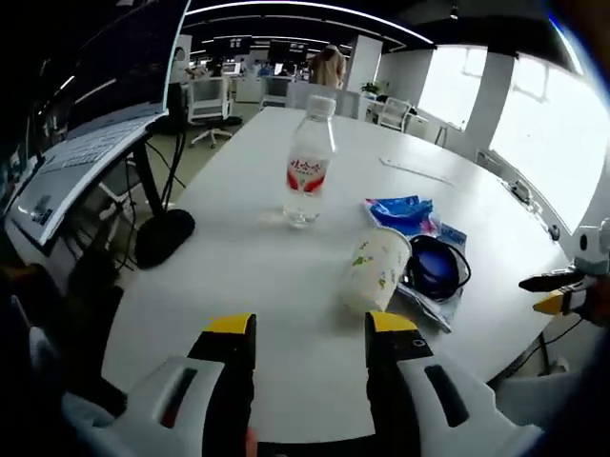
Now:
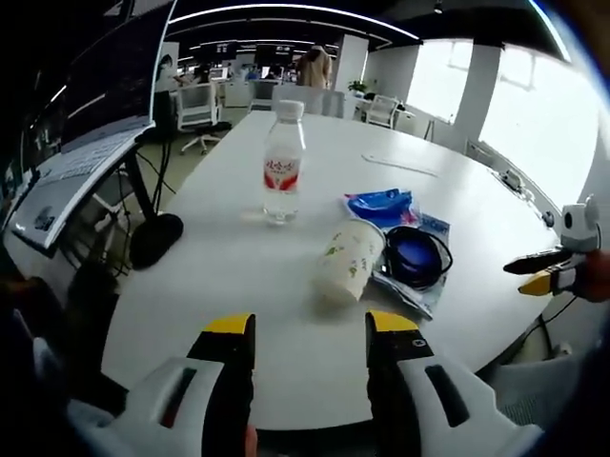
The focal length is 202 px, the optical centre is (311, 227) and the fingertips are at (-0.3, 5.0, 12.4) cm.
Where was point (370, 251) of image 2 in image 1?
[398, 263]
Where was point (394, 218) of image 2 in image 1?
[413, 226]
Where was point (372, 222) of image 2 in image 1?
[398, 231]
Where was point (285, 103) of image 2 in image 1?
[316, 99]
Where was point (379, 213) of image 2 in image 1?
[400, 221]
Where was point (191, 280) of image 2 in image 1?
[202, 283]
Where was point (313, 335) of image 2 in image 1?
[334, 348]
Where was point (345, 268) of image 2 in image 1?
[374, 280]
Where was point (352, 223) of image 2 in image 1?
[380, 232]
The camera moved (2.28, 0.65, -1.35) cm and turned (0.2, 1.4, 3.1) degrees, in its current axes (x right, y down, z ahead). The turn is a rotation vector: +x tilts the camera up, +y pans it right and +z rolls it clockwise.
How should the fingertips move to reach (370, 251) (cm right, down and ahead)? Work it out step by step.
Same point in image 1: (398, 263)
Lens distortion: too large to triangulate
Estimated depth ≈ 20.1 cm
Right of the camera ≈ 6.1 cm
Down from the camera ≈ 2.5 cm
From the fingertips = (right, down, depth) − fingertips = (6.1, 2.5, 20.1) − (-0.3, 5.0, 12.4) = (6.4, -2.5, 7.7) cm
Between the fingers? no
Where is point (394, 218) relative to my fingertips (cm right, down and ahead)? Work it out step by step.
Same point in image 1: (413, 226)
Lens distortion: too large to triangulate
Estimated depth ≈ 32.7 cm
Right of the camera ≈ 14.2 cm
Down from the camera ≈ -1.6 cm
From the fingertips = (right, down, depth) − fingertips = (14.2, -1.6, 32.7) − (-0.3, 5.0, 12.4) = (14.5, -6.6, 20.3) cm
Between the fingers? no
